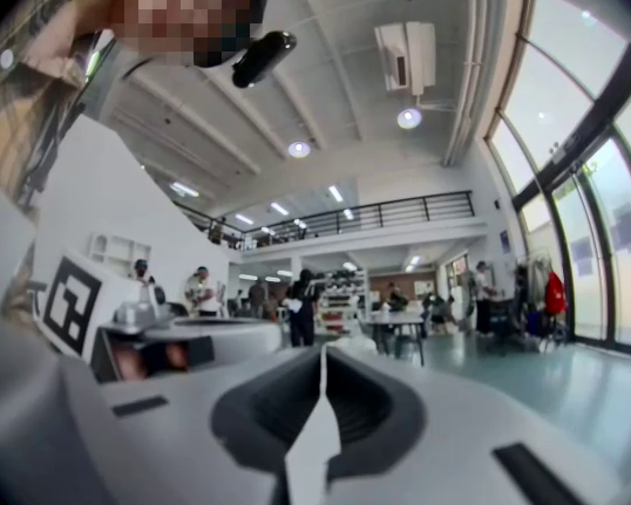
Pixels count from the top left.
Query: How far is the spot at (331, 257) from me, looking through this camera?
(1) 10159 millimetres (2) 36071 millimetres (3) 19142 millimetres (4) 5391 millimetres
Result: (4)
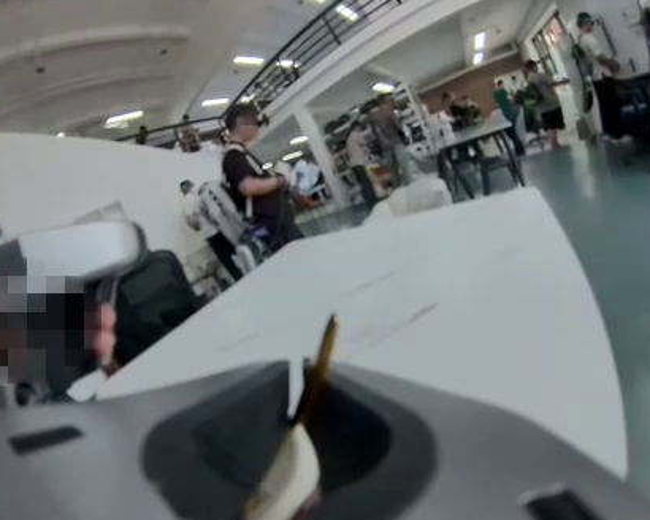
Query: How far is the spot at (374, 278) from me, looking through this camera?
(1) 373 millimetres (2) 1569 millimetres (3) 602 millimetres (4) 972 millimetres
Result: (1)
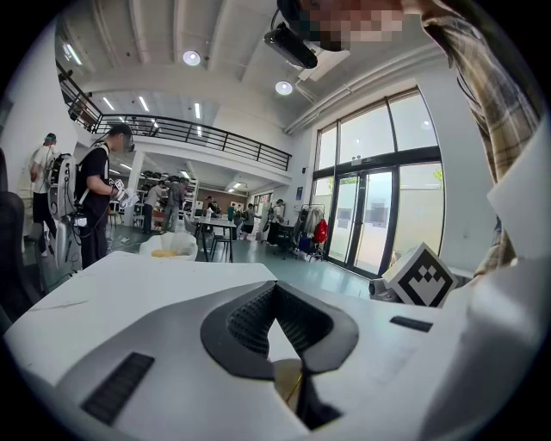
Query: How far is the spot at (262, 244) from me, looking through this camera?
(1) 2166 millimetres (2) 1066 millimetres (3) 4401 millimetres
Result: (3)
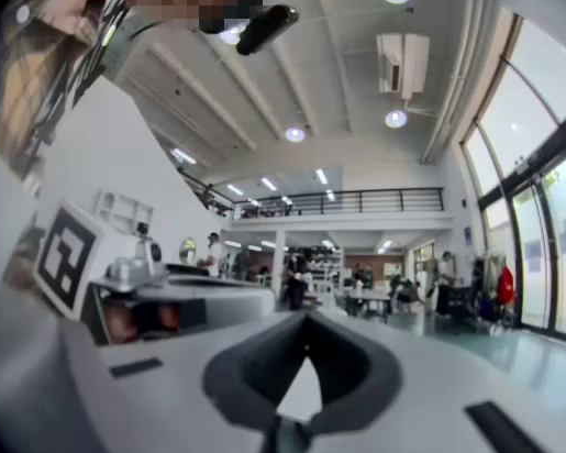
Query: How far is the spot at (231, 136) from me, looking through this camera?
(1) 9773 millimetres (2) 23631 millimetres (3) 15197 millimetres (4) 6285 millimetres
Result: (4)
